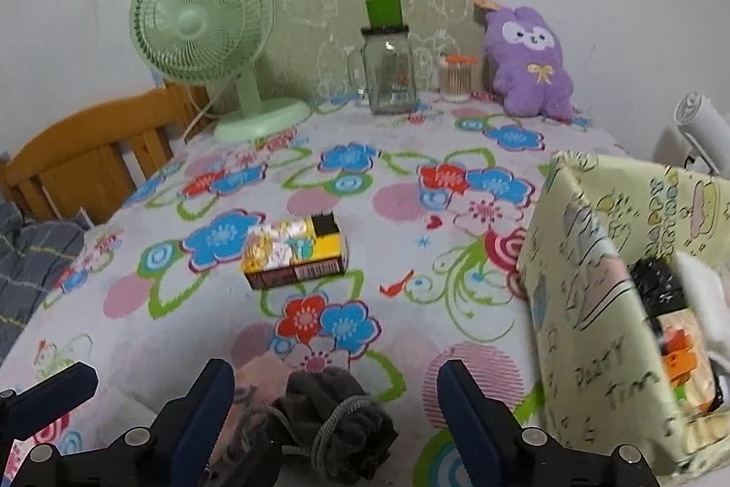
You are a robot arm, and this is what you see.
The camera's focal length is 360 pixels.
Longest side of the cartoon-printed box seen at (287, 251) — how long? Report lengths in m. No need to be exact. 0.08 m
Given the cartoon-printed box seen at (287, 251) and the green fan, return the one closer to the camera. The cartoon-printed box
